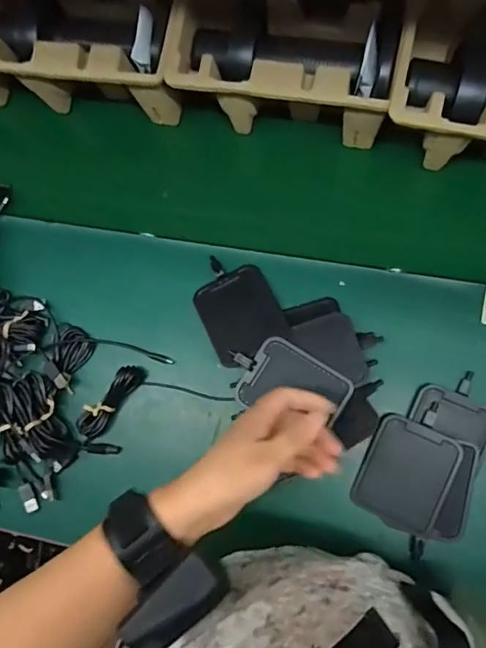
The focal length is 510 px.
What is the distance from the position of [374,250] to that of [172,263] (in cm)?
25.6

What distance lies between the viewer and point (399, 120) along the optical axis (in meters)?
0.459

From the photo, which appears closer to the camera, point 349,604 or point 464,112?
point 349,604

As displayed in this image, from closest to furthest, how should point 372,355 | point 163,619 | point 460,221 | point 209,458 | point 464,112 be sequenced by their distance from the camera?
point 163,619
point 209,458
point 464,112
point 372,355
point 460,221

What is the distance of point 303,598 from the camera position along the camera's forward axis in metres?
0.337

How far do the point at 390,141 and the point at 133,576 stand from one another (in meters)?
0.500

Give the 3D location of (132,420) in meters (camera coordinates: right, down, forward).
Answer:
(-0.122, 0.108, 0.561)

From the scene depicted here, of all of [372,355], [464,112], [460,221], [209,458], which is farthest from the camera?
[460,221]

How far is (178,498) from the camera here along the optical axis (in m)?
0.337

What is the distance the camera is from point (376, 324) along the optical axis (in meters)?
0.528

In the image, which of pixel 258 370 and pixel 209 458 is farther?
pixel 258 370

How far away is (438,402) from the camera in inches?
19.86

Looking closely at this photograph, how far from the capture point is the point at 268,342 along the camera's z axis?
512mm

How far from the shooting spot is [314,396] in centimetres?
39.7

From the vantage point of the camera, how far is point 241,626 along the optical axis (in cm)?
32.4

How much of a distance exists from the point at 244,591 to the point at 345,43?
0.522 meters

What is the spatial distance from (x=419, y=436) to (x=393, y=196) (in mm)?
283

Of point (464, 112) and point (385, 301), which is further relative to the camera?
point (385, 301)

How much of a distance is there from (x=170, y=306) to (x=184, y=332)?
1.57 inches

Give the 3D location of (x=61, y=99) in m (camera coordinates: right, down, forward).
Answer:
(-0.217, -0.269, 0.604)

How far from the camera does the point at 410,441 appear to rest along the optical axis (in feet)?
1.625

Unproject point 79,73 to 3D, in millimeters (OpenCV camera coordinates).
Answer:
(-165, -254, 511)

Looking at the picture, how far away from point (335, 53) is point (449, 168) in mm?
178
